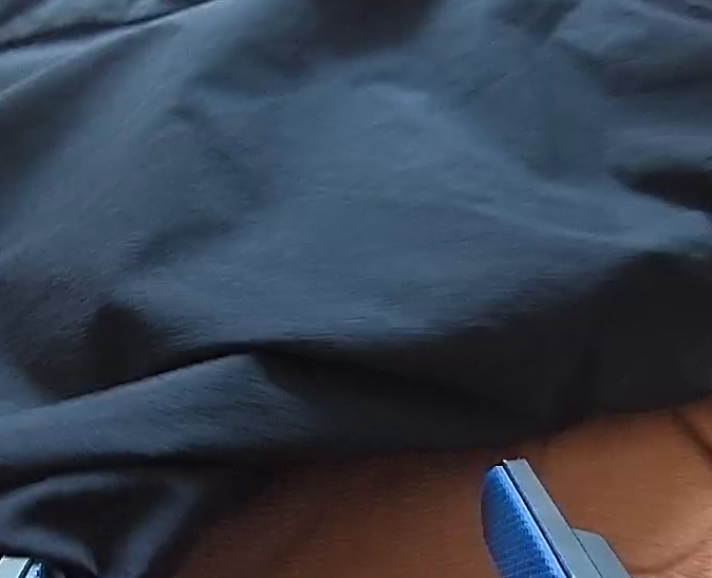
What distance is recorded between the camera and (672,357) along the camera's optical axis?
0.15 meters

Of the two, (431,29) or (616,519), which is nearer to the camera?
(616,519)

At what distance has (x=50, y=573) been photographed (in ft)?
0.30

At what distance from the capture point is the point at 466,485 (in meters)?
0.15

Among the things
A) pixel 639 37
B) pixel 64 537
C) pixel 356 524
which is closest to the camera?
pixel 64 537

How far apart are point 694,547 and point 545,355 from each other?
0.07m

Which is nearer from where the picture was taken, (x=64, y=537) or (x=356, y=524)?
(x=64, y=537)

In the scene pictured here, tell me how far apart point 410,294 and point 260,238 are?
0.119 feet

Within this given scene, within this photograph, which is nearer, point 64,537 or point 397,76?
point 64,537

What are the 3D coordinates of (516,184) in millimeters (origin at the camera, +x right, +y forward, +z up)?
(40, 161, 26)

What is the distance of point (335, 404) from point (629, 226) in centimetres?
8.4

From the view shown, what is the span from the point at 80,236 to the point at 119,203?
1.2cm

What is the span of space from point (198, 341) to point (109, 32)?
0.435 ft

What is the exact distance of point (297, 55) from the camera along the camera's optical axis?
187 mm

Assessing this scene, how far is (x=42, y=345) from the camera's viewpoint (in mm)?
133

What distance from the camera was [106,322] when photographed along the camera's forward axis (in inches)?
5.22

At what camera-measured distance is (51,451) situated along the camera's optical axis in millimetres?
106

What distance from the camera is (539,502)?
0.10 m

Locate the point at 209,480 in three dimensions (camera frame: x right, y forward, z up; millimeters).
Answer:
(-26, 116, -35)

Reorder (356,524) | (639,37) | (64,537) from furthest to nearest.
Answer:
1. (639,37)
2. (356,524)
3. (64,537)

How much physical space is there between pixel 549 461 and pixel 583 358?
0.097 ft

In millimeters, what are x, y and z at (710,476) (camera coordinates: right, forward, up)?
(96, 156, -49)

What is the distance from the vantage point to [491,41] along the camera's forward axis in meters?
0.20
